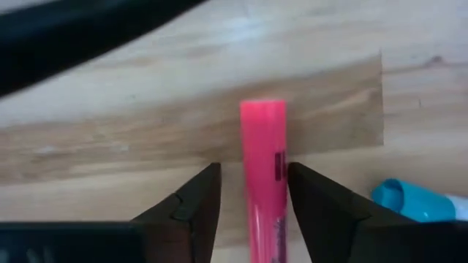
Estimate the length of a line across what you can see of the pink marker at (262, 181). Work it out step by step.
Actual span ≈ 1.8 cm
Opposite edges: (246, 181), (287, 181)
Apparent span = 287 - 246 = 41 px
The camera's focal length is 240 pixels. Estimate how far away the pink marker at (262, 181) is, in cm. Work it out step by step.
Distance from the camera = focal length · actual span / apparent span = 240 · 1.8 / 41 = 10.5 cm
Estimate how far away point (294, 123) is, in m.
0.108
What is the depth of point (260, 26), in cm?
10.2
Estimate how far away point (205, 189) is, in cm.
7.7
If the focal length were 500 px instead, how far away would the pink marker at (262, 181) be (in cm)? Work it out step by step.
Distance from the camera = focal length · actual span / apparent span = 500 · 1.8 / 41 = 22.0 cm
